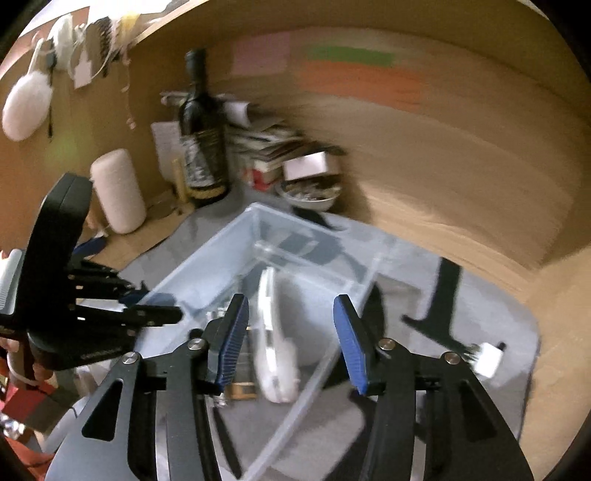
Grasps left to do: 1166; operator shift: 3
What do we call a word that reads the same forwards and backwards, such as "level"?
A palindrome
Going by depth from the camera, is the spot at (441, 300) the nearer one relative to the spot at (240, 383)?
No
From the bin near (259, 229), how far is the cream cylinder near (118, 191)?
Approx. 26.8 cm
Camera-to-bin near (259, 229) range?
Approx. 29.2 cm
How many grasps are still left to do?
There are 1166 grasps left to do.
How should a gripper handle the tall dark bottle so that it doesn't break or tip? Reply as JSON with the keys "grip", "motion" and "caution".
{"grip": "hold firmly around the body", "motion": "lift slowly and keep upright", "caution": "avoid knocking it, as it may be breakable"}
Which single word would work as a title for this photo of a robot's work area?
Workspace
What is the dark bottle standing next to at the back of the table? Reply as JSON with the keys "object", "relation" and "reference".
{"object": "dark bottle", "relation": "next to", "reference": "stack of papers and books"}
